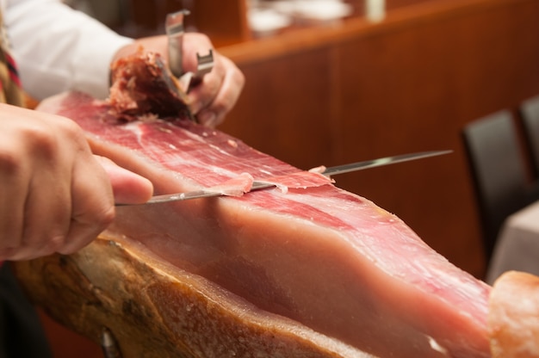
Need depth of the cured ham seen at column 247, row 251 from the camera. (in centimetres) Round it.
76
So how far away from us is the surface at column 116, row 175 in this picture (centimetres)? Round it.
72
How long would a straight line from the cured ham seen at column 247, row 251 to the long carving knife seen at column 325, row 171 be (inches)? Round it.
4
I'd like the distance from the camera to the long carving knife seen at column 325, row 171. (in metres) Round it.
0.81
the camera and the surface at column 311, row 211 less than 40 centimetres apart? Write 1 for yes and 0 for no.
0
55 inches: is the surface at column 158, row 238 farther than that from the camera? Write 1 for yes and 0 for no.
0
